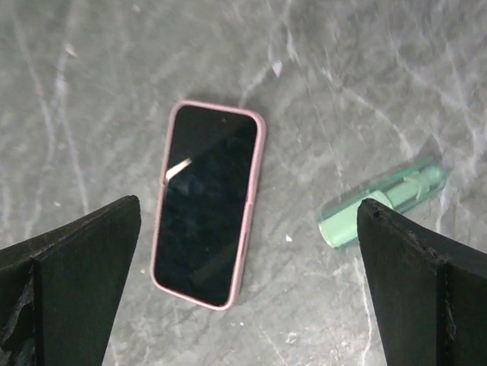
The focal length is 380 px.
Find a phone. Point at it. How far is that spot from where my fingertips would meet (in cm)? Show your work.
Where the fingertips would meet: pixel (248, 204), depth ≈ 14.9 cm
Phone: pixel (216, 133), depth ≈ 27.4 cm
Forward = object depth - fingertip depth = 27.4 - 14.9 = 12.5 cm
Right of the fingertips ≈ -2.8 cm
Down from the fingertips ≈ -3.6 cm
Distance = √(forward² + right² + down²) = √(12.5² + (-2.8)² + (-3.6)²) = 13.3 cm
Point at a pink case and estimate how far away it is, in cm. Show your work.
Position in the image: (211, 106)
Opposite edges: (188, 300), (221, 105)
Apparent size = √((221 - 188)² + (300 - 105)²) = 198 px
True size ≈ 15.2 cm
Depth = focal length × true size / apparent size = 380 × 15.2 / 198 = 29.2 cm
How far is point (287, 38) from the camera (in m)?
0.265
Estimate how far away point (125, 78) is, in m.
0.313
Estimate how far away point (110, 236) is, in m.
0.121
